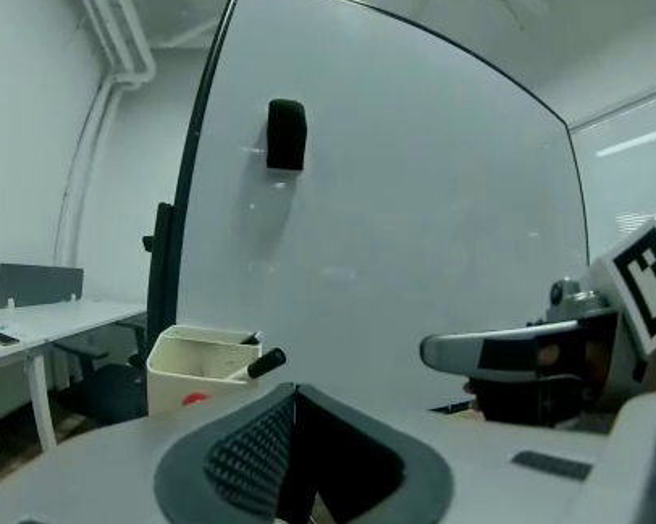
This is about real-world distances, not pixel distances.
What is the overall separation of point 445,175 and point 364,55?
0.286 m

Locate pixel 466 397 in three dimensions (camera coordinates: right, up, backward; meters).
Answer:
(0.285, -0.267, -0.433)

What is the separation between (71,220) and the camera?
127.6 cm

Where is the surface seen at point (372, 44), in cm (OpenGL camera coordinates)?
(10.8, 45.6, -41.9)

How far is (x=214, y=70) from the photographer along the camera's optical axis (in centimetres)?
31.8

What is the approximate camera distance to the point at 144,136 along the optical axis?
161.8 cm

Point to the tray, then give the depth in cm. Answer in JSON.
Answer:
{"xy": [199, 358], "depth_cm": 24.9}

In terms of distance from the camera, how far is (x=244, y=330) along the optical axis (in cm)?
31.6

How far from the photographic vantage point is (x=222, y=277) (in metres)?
0.311

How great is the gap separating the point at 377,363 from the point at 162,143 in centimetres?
228.6

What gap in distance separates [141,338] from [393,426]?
168.5cm

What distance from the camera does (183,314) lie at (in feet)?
0.958

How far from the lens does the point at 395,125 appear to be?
41.2 centimetres

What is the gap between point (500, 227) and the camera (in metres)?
0.483

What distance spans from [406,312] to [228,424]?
37.0cm

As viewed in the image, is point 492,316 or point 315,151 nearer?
point 315,151

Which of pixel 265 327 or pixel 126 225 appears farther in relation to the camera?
pixel 126 225

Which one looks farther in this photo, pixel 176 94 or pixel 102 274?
pixel 176 94
